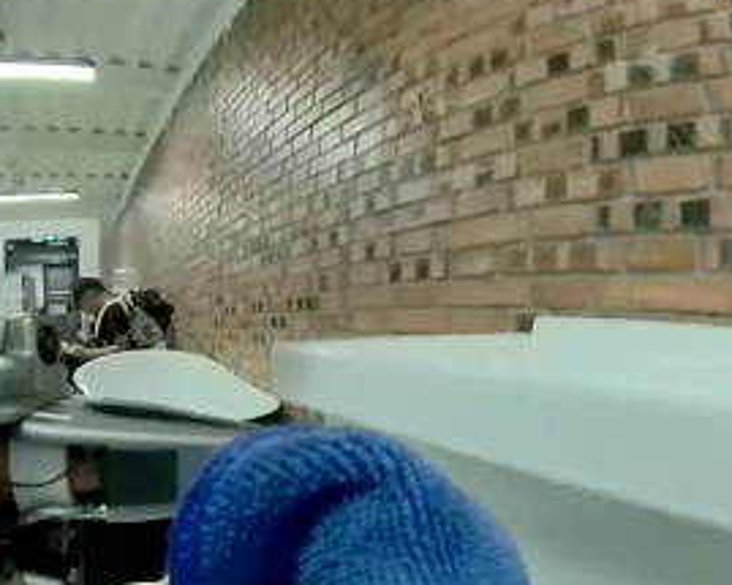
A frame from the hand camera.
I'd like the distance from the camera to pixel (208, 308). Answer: Looks like 7.6 feet.
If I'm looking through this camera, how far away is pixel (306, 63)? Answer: About 4.8 feet.
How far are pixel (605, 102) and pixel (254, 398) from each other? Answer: The distance is about 5.0 feet.
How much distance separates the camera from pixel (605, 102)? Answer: Looks like 2.1 feet.
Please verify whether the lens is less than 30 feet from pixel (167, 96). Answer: Yes.
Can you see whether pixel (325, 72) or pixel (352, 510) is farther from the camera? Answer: Probably pixel (325, 72).
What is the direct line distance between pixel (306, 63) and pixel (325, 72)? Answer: About 0.5 feet, straight-line.
